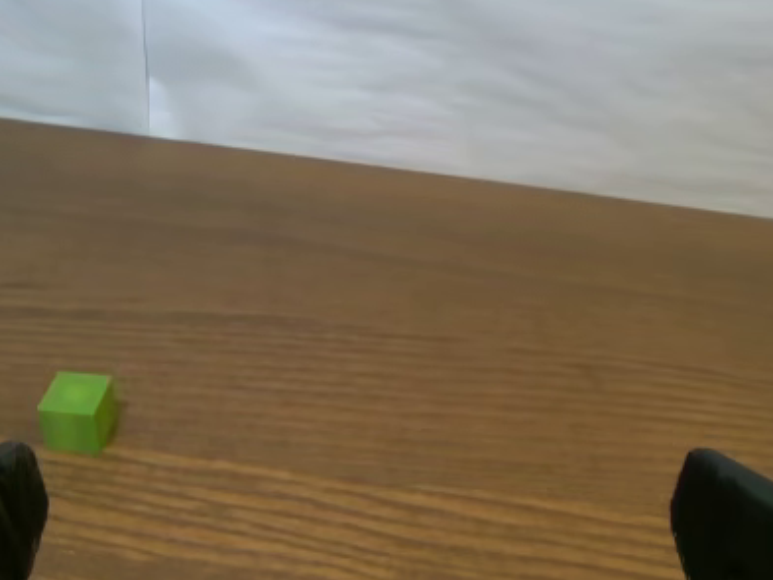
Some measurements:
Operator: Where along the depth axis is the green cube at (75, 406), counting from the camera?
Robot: 30.2 cm.
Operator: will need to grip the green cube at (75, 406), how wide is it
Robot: 3.5 cm.
